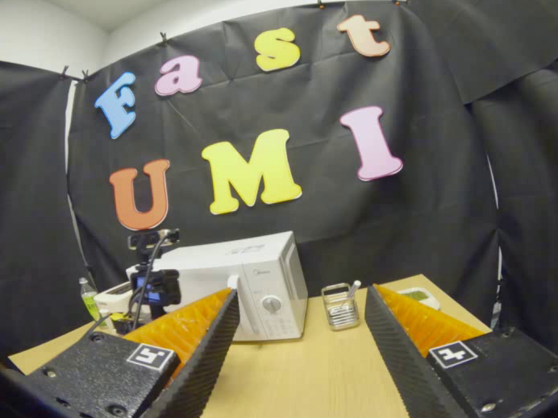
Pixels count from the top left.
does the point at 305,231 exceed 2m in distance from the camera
No.
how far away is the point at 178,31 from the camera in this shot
1.051m.
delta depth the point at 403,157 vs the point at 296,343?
0.302m.
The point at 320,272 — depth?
0.907m.
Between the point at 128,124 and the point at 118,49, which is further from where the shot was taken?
The point at 118,49.
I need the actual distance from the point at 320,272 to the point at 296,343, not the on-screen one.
0.413m.
